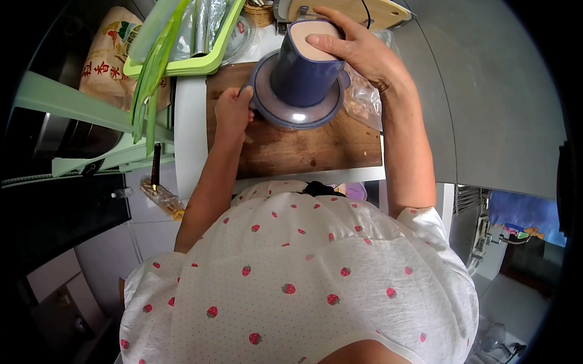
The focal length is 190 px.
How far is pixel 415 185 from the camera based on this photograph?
0.657ft

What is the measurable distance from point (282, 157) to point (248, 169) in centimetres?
8.4

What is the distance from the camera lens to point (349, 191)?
4.212 feet

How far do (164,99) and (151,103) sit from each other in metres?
0.19

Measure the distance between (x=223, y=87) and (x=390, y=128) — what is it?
38.5 cm

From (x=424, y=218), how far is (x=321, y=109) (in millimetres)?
247

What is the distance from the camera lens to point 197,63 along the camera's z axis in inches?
9.63

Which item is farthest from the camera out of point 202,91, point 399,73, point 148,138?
point 202,91

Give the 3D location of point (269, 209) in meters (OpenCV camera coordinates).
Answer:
(-0.022, 0.025, 0.243)

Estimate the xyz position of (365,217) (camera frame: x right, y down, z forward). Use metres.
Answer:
(0.099, 0.035, 0.222)

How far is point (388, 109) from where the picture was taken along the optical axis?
0.18 metres

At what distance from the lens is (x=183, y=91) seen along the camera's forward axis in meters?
0.39

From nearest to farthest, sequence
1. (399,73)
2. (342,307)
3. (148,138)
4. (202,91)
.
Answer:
(342,307)
(399,73)
(148,138)
(202,91)

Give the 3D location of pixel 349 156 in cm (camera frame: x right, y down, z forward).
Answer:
(16.1, -8.5, 45.7)

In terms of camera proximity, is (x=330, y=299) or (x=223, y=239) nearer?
(x=330, y=299)

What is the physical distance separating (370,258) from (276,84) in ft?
0.90

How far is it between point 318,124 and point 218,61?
222 mm

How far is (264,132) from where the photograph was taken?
1.365 ft

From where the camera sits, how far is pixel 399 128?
18.3 cm

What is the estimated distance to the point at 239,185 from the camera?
0.55m

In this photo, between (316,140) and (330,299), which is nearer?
(330,299)

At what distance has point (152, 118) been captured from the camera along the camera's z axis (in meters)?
0.25

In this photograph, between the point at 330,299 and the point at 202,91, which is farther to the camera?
the point at 202,91
